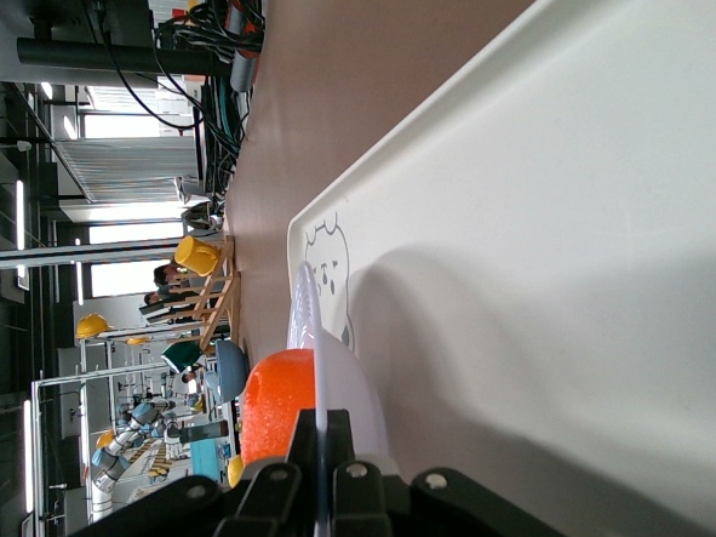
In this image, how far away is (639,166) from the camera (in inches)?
4.05

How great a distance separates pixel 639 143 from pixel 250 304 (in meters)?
0.794

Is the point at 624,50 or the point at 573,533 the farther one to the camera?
the point at 573,533

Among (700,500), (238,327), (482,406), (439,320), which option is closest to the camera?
(700,500)

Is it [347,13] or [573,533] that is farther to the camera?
[347,13]

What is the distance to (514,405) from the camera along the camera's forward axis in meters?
0.153

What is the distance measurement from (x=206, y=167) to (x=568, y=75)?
3.398 ft

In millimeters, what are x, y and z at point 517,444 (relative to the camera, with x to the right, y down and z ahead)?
(52, 57, 153)

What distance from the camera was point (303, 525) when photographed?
12.2cm

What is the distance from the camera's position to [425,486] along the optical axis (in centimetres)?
10.9

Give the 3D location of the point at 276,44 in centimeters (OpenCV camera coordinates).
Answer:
(-8.2, -22.7, 47.0)

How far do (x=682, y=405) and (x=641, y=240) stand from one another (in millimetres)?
36

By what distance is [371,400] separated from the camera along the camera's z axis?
203mm

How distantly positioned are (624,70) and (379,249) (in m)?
0.157

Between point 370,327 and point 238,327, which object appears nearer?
point 370,327

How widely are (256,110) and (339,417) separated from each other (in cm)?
56.1

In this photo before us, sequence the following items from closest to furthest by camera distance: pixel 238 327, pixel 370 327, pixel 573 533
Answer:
1. pixel 573 533
2. pixel 370 327
3. pixel 238 327

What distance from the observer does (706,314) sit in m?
0.092

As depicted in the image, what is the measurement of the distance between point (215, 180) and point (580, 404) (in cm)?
102.1

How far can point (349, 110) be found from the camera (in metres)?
0.287

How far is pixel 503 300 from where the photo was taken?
15.4 cm

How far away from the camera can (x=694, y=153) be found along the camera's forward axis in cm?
9.1

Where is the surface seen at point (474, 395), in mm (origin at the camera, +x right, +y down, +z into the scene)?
(43, 47, 175)
